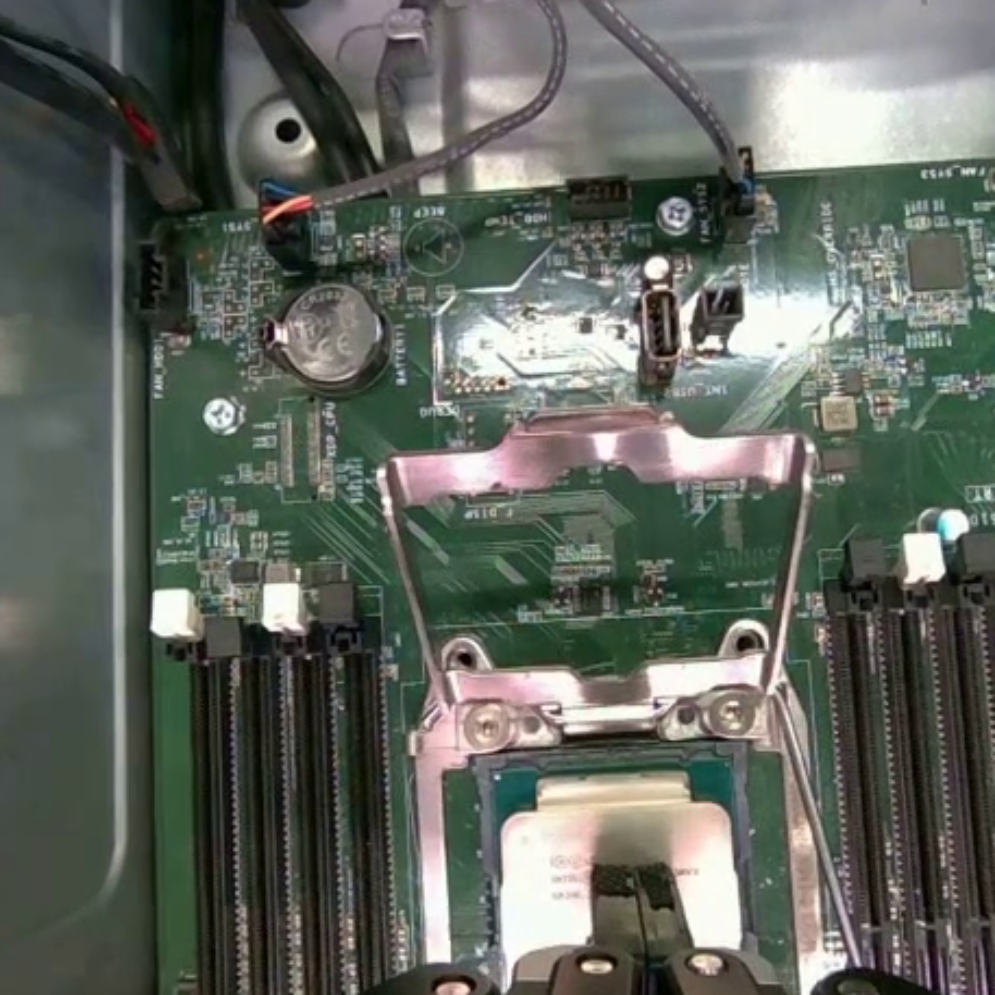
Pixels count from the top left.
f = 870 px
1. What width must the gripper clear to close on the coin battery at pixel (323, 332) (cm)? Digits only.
2.2
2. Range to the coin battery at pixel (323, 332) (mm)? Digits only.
170
